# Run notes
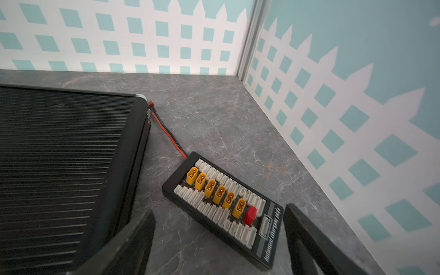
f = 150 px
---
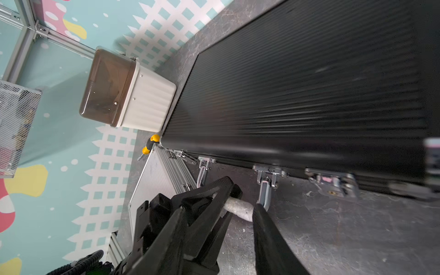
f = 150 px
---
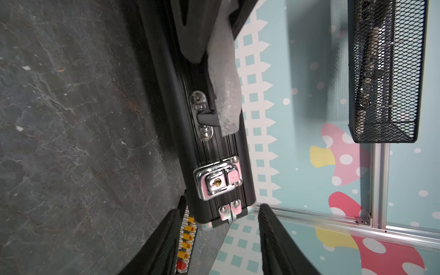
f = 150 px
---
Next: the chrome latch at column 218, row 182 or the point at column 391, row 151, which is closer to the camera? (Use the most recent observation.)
the chrome latch at column 218, row 182
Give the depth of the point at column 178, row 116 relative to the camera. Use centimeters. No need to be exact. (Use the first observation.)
around 31 centimetres
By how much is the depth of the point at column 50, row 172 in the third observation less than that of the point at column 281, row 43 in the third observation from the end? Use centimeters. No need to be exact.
21 centimetres
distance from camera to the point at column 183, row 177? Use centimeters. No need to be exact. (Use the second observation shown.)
around 33 centimetres
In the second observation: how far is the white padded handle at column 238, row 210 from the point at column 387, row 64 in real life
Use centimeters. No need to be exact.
around 15 centimetres
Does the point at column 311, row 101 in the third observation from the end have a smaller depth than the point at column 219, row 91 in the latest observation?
no
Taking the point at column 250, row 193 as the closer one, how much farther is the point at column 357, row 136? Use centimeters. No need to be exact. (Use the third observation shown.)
around 18 centimetres
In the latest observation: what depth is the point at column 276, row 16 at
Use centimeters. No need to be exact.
around 47 centimetres
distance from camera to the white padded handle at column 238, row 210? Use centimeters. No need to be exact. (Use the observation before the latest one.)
around 15 centimetres
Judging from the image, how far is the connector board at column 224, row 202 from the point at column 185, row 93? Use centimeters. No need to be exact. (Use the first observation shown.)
around 26 centimetres
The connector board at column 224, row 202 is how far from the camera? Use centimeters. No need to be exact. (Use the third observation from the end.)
around 18 centimetres
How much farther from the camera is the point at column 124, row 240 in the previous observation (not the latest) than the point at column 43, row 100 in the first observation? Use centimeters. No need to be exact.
40 centimetres
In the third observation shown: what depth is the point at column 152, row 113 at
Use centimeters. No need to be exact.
around 27 centimetres
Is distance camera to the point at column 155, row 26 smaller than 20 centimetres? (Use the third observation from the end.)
no
